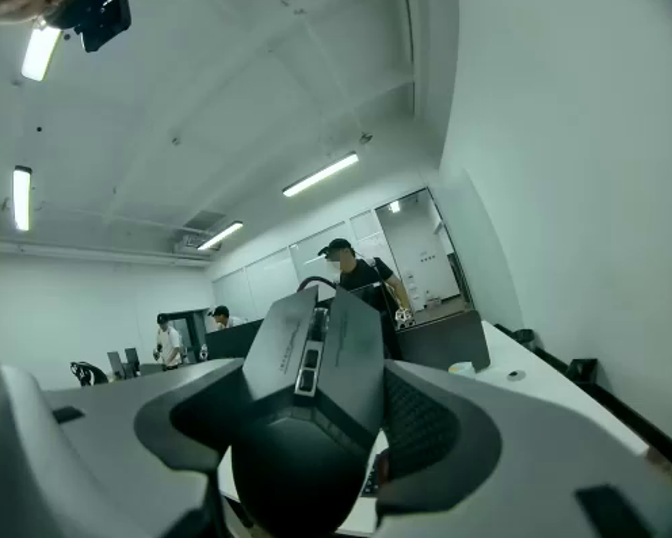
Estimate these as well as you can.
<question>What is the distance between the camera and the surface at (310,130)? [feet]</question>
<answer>Around 7.9ft</answer>
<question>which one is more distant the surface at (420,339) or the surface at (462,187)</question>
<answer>The surface at (462,187)</answer>
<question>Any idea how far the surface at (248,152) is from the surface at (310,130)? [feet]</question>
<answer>Around 3.1ft</answer>
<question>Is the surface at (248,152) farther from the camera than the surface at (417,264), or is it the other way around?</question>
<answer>The surface at (417,264)</answer>
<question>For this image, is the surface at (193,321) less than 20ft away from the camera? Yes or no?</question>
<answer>Yes</answer>
